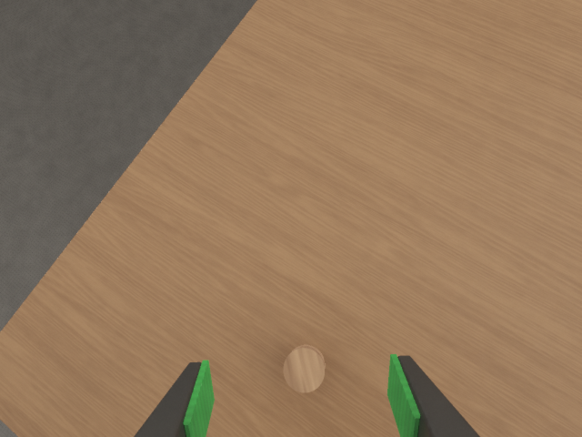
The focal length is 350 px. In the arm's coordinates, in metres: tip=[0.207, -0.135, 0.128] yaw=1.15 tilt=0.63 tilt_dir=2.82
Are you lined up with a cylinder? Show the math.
Cylinder: pixel (304, 369)
Spot straight below the gripper: (313, 343)
Gap right in the picture ≈ -0.005 m
Gap up in the picture ≈ -0.012 m
Picture right, in the arm's axes = (cos(yaw), sin(yaw)) = (cos(1.15), sin(1.15)) = (0.408, 0.913)
Picture up, in the arm's axes = (-sin(yaw), cos(yaw)) = (-0.913, 0.408)
Move = gap right * picture right + gap up * picture up = -0.005 * (0.408, 0.913) + (-0.012) * (-0.913, 0.408) = (0.009, -0.009) m
Target = tip + move = (0.207, -0.135) + (0.009, -0.009) = (0.216, -0.144) m
Length of the move = sqrt(0.009^2 + (-0.009)^2) = 0.013 m
Lined up (within 0.02 m)? 0.013 < 0.02, so yes
